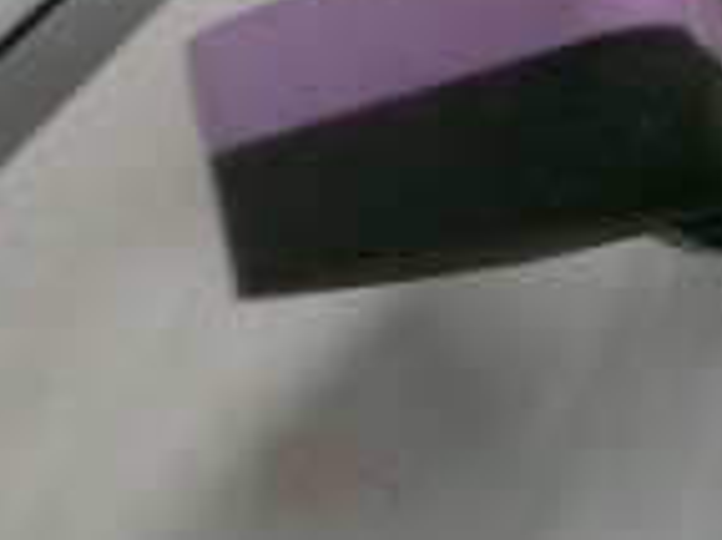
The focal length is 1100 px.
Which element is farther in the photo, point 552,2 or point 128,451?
point 128,451

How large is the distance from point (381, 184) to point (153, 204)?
10.9cm

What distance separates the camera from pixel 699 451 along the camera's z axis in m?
0.239

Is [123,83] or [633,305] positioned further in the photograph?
[633,305]

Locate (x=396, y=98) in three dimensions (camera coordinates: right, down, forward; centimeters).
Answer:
(0.3, -1.7, 11.0)

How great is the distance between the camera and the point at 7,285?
7.65 inches

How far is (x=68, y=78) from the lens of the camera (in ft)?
0.713

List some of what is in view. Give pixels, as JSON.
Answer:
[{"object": "eraser", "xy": [467, 118]}]

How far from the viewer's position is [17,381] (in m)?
0.188

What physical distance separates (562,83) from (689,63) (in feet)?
0.039

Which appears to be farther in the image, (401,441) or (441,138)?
(401,441)

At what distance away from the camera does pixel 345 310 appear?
0.721 ft

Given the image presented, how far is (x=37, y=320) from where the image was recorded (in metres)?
0.194

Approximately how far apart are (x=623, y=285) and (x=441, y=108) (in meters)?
0.152

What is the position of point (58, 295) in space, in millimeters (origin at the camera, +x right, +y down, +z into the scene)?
(-55, 4, 197)

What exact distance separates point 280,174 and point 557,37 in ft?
0.103

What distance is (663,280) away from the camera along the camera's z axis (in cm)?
25.7

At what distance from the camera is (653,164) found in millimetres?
108
